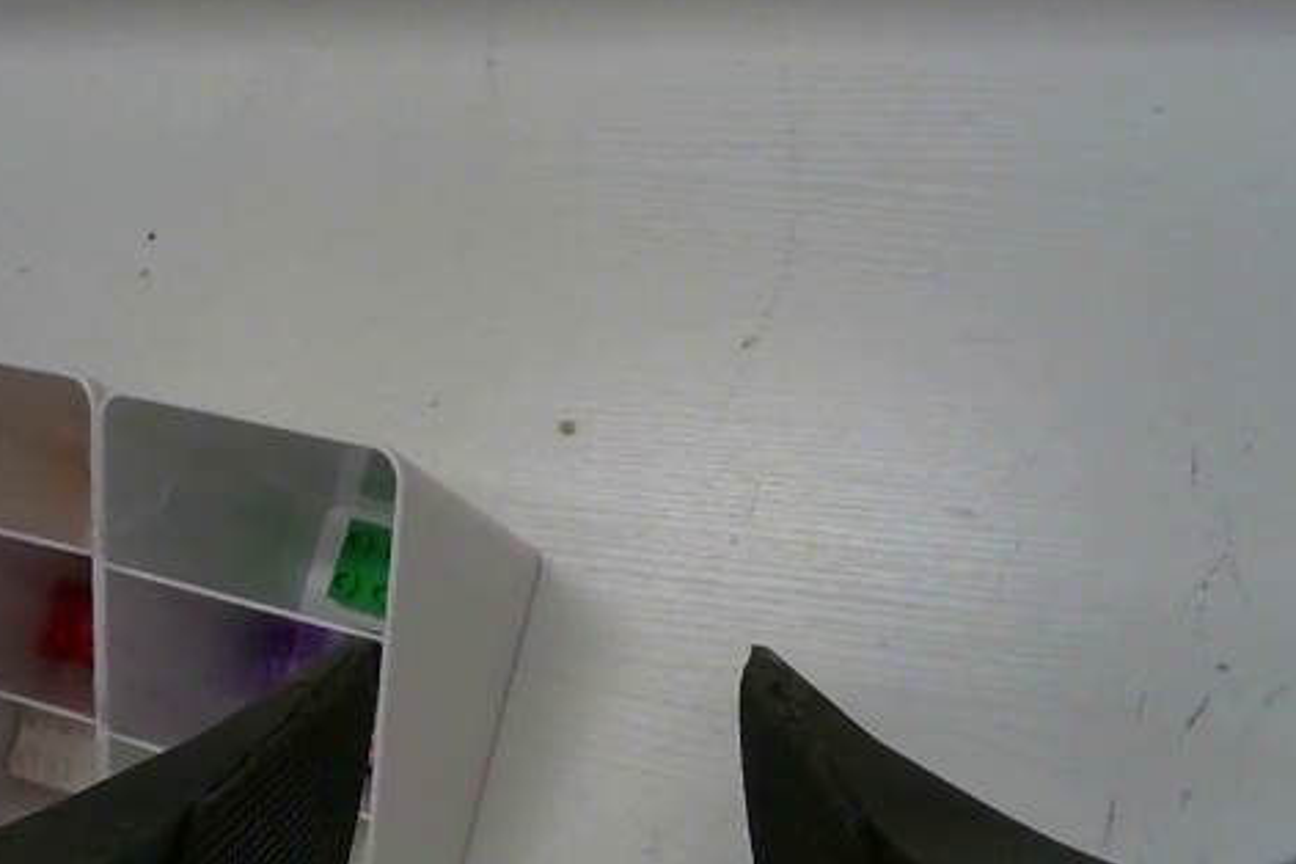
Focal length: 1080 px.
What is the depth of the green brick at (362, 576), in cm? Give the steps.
Physical span ≈ 3.4 cm
Endpoints: (353, 610), (378, 523)
Span in the image = √((378 − 353)² + (610 − 523)²) = 91 px
Distance from the camera = focal length × physical span / span in the image = 1080 × 3.4 / 91 = 40.4 cm
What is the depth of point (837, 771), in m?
0.10
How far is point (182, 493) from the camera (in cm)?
33.6
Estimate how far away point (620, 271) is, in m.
0.41
